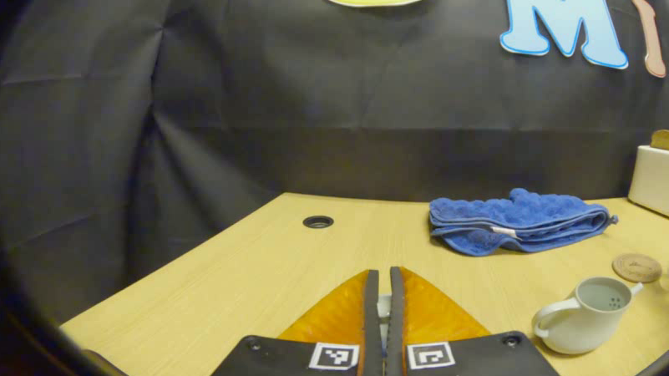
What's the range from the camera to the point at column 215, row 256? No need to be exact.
0.36 meters
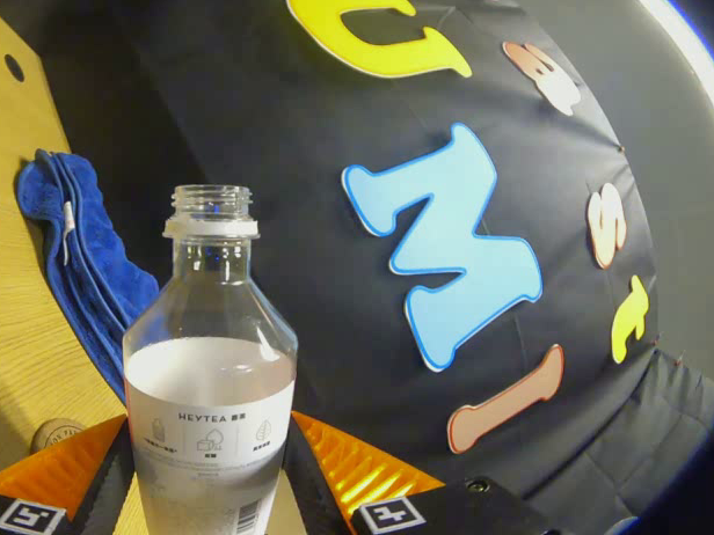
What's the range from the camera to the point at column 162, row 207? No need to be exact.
0.41 meters
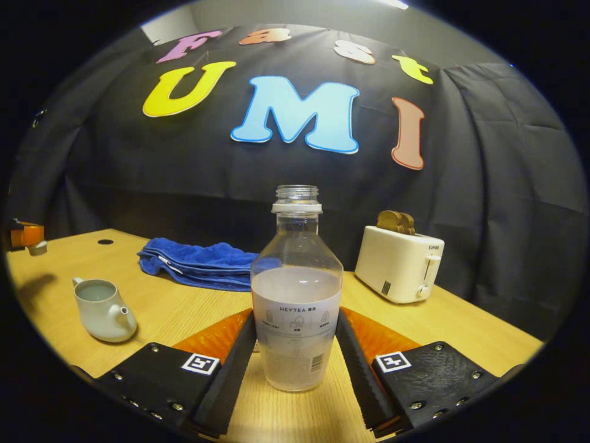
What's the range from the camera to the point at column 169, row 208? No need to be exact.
0.47 meters
